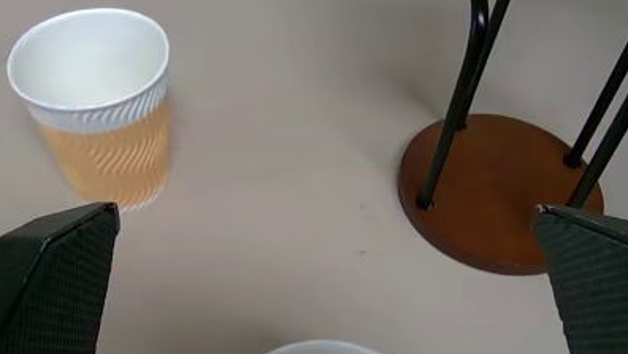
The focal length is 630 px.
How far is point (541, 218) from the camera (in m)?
0.100
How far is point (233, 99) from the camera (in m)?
0.390
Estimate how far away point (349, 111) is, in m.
0.381
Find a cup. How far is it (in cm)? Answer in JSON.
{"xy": [88, 70], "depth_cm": 32.2}
